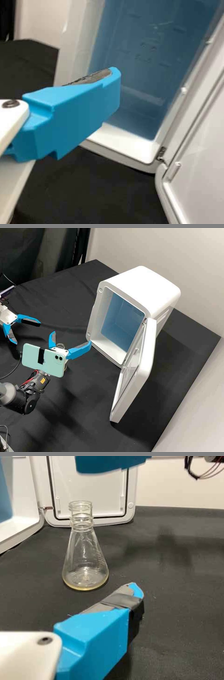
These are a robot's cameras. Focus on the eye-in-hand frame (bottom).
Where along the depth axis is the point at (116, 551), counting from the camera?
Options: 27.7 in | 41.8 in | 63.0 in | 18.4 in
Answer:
18.4 in
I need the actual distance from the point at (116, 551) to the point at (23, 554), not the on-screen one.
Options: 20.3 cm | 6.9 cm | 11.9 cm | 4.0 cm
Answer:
20.3 cm
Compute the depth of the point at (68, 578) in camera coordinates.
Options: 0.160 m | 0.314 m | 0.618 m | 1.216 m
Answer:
0.314 m
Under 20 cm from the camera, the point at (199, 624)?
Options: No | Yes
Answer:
No
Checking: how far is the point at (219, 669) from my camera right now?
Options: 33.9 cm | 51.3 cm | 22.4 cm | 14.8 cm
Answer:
22.4 cm
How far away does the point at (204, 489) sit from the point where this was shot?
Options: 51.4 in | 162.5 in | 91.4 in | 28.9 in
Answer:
28.9 in
